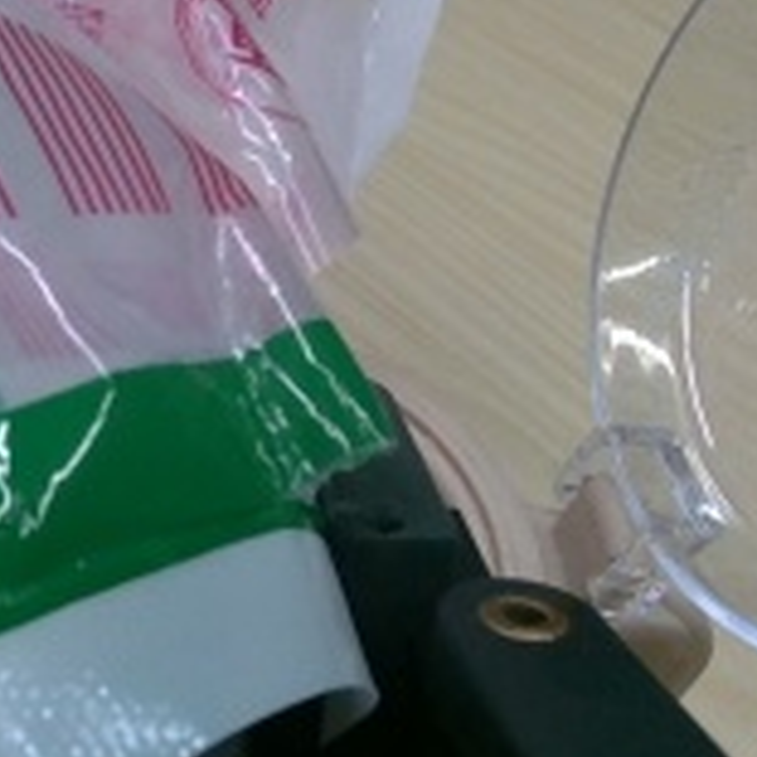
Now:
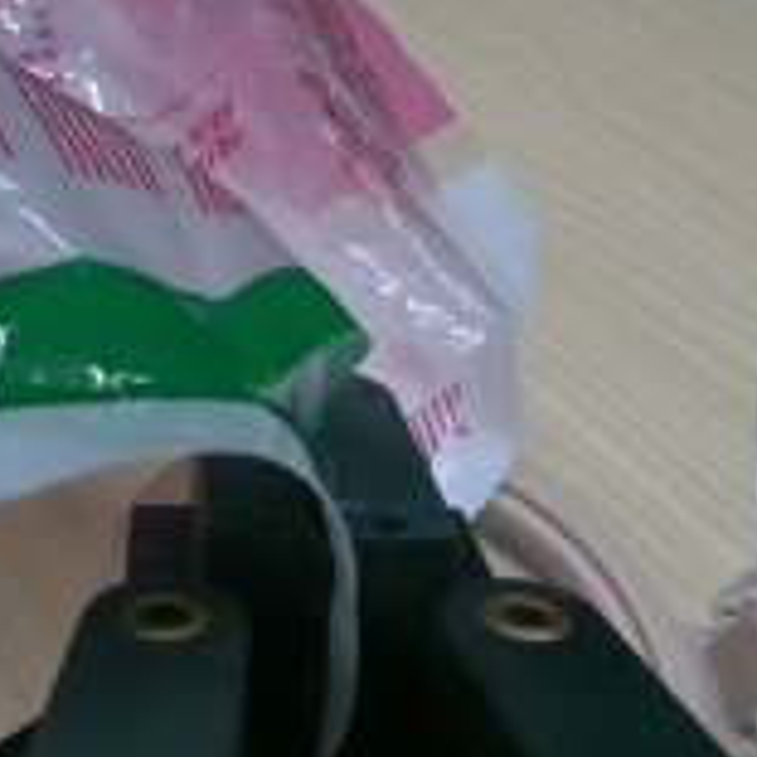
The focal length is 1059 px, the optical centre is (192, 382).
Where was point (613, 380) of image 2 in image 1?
[531, 307]
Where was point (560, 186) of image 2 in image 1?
[484, 122]
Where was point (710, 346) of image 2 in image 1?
hidden
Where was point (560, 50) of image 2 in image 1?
out of view
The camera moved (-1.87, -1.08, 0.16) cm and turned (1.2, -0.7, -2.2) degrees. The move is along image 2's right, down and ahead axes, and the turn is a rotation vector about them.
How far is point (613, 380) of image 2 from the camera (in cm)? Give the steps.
Match in image 1: (531, 307)
Lens distortion: small
Corrected for the turn = (531, 307) rotated by (-1.2, 0.7, 2.2) degrees = (547, 342)
Disparity in x = 547 − 613 = -66 px
Pixels from centre = 547 − 192 = 355 px
Depth = (focal length × move right − pixels from centre × move ahead) / disparity = (1059 × (-1.87) − 355 × 0.16) / (-66) = (-1980.33 − 56.8) / (-66) = -2037.13 / (-66) = 30.9 cm
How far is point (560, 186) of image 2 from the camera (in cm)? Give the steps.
Match in image 1: (484, 122)
Lens distortion: small
Corrected for the turn = (484, 122) rotated by (-1.2, 0.7, 2.2) degrees = (506, 156)
Disparity in x = 506 − 560 = -54 px
Pixels from centre = 506 − 192 = 314 px
Depth = (focal length × move right − pixels from centre × move ahead) / disparity = (1059 × (-1.87) − 314 × 0.16) / (-54) = (-1980.33 − 50.24) / (-54) = -2030.57 / (-54) = 37.6 cm
